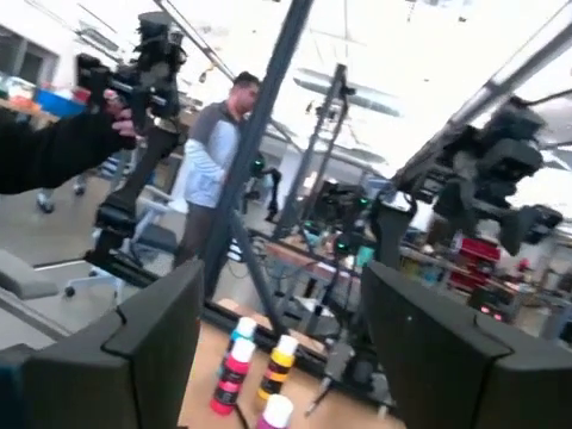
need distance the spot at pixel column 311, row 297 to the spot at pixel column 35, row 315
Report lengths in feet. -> 7.2
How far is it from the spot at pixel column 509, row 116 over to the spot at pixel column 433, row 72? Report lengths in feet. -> 12.9
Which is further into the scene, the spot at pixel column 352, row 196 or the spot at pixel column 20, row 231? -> spot at pixel column 20, row 231
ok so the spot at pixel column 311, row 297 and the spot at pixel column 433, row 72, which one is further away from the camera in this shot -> spot at pixel column 433, row 72
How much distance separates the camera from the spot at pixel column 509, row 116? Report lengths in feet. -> 1.8
